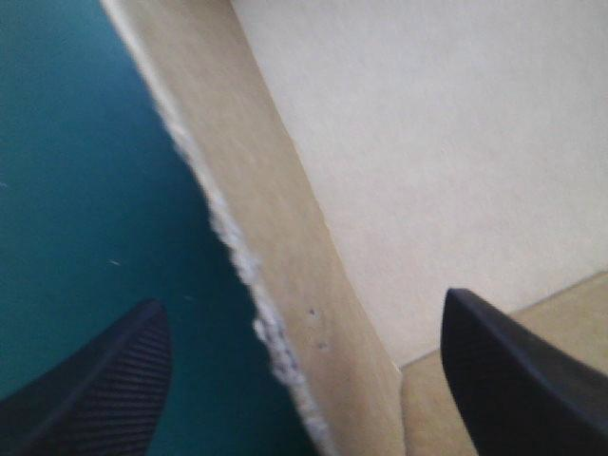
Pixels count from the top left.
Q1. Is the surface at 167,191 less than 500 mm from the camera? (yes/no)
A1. Yes

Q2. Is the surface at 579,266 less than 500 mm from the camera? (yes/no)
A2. Yes

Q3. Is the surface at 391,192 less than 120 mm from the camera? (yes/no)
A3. No

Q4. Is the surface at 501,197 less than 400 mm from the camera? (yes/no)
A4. Yes

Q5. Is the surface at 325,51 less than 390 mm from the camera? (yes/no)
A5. Yes

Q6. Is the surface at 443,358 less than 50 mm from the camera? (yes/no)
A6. No

